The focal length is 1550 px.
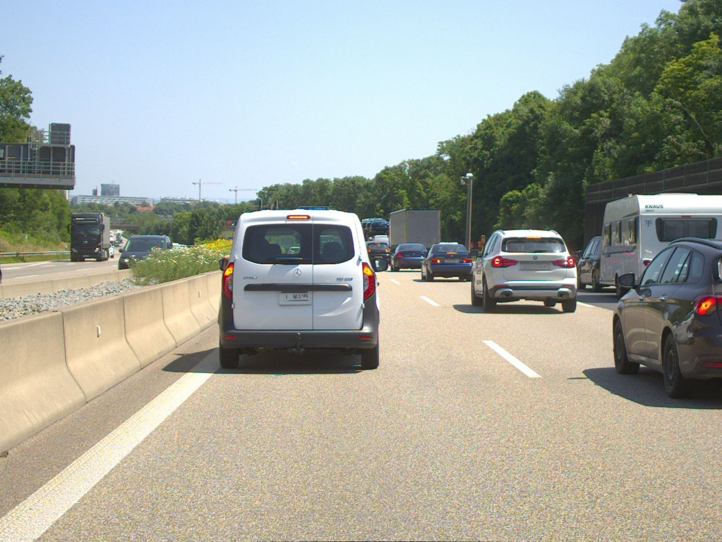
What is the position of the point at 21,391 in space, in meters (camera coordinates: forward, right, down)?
(11.34, -2.48, 0.88)

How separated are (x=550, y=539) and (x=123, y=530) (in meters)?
2.13

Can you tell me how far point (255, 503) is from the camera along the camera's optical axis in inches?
333

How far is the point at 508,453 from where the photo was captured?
34.6 feet

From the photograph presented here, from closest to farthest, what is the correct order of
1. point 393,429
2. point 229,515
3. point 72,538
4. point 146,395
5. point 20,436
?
1. point 72,538
2. point 229,515
3. point 20,436
4. point 393,429
5. point 146,395

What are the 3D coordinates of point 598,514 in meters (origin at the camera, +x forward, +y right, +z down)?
(8.27, 1.27, 1.29)

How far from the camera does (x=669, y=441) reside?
11197 millimetres

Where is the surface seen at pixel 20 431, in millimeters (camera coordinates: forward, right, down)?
(10720, -2351, 1103)

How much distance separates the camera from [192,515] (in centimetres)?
821

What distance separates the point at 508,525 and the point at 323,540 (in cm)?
103

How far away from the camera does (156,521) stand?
811 centimetres

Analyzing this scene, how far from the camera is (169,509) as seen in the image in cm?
837

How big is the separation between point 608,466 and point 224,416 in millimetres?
3741

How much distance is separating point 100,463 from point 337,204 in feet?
23.6

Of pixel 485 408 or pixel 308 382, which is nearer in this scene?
pixel 485 408

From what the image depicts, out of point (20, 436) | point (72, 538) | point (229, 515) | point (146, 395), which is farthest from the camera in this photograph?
point (146, 395)

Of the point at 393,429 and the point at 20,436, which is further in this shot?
the point at 393,429

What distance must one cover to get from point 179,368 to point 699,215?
21.6m

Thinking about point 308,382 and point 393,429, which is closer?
point 393,429

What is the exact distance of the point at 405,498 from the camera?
8704 mm

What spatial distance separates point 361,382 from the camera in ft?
50.3

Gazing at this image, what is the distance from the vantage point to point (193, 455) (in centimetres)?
1031

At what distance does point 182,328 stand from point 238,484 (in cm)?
1164
